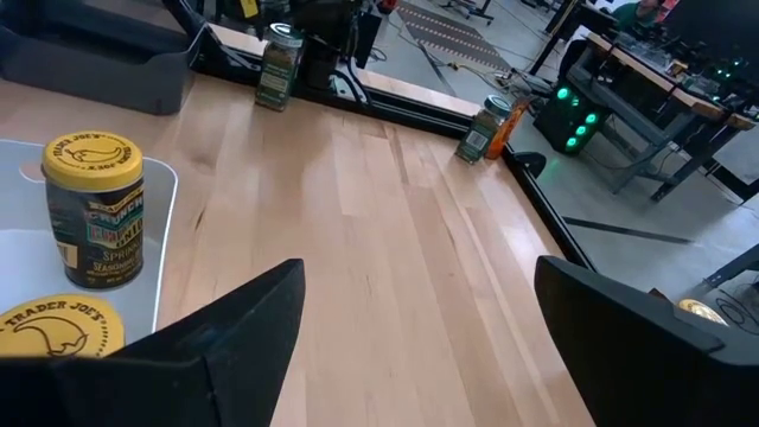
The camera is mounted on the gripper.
Based on this photo, does the white tray at 32,278 appear left of the end effector? Answer in JSON.
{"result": true}
Is it necessary for the yellow-capped jar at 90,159 to move right to become aligned with the motionless gripper? Answer in JSON.
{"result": true}
Which vertical direction in the frame gets the white tray at 32,278 over to the yellow-capped jar? Answer in JSON.
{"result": "up"}
Would going 6 cm forward leave the gripper's fingertips short of the yellow-capped jar? Answer in JSON.
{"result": true}
